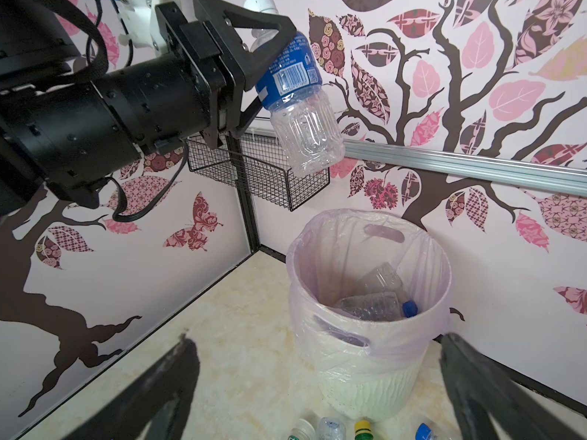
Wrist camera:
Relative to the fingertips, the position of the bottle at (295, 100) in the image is higher.
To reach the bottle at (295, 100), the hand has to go left.
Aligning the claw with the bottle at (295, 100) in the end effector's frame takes 1.8 centimetres to the left and 6.5 centimetres up.
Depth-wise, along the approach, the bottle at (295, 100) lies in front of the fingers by 18.6 centimetres.
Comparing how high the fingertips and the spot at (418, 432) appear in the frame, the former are higher.
